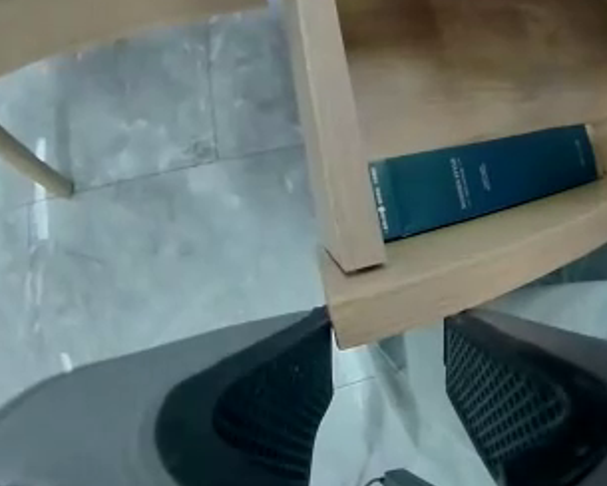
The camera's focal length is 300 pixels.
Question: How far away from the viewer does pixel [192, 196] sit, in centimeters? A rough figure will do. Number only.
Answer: 50

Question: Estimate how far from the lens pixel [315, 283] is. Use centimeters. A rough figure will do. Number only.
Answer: 50

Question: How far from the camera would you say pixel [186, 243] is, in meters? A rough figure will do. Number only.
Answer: 0.50

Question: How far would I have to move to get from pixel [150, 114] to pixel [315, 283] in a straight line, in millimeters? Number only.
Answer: 408

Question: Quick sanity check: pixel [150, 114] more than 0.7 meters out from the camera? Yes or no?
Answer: no

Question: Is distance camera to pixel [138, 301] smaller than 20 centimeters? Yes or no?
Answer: no

